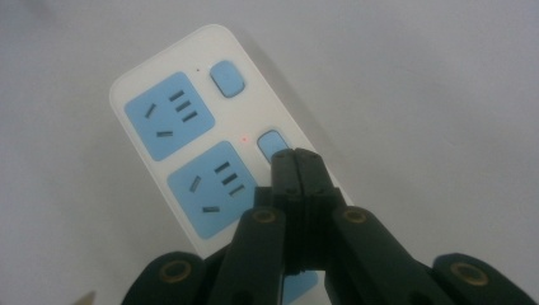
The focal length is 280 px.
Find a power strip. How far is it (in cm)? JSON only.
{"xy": [209, 123], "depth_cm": 13.0}
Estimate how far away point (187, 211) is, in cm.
12.4
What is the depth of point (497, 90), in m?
0.16
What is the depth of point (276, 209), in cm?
7.5
